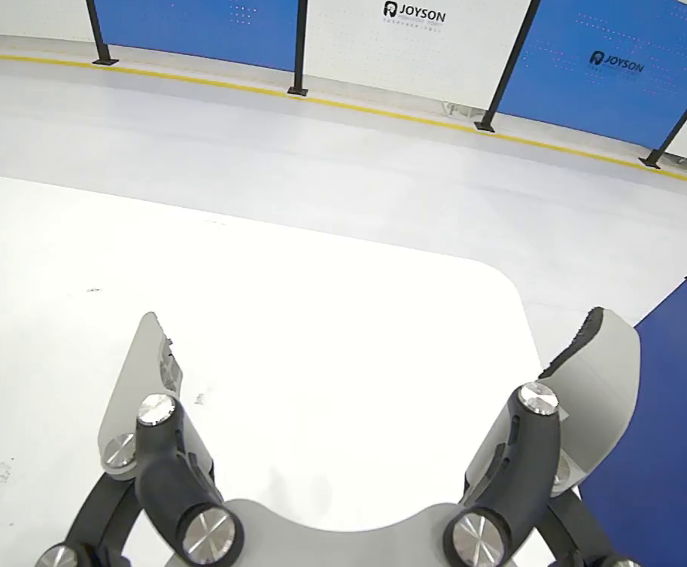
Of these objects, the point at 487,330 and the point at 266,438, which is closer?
the point at 266,438

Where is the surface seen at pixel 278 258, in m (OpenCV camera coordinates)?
(-0.074, -0.022, 0.379)

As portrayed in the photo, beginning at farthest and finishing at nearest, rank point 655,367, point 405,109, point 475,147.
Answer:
point 405,109 > point 475,147 > point 655,367

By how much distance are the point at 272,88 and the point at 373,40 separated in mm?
727

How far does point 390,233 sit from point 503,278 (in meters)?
1.142

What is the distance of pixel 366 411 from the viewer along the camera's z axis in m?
0.273

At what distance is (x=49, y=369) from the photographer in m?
0.285

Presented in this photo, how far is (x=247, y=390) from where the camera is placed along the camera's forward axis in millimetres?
280

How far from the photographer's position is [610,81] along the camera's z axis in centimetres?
217.4

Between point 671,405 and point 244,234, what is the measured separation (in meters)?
0.438

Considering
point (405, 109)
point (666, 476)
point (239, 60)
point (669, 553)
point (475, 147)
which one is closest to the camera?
point (669, 553)

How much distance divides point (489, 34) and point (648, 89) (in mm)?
1103

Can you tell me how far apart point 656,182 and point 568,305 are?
1.347 meters

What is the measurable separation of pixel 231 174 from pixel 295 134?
1.630 feet

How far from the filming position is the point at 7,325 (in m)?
0.309

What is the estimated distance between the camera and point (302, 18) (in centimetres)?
228.5

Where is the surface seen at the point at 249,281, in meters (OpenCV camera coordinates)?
(-0.098, 0.002, 0.356)

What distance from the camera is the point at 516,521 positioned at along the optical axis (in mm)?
62

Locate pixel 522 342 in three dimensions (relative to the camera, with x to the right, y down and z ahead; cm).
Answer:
(15.7, 5.6, 32.1)

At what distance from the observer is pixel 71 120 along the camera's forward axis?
2.041 m

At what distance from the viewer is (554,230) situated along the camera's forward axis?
5.164 ft

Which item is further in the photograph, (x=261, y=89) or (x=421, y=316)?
(x=261, y=89)
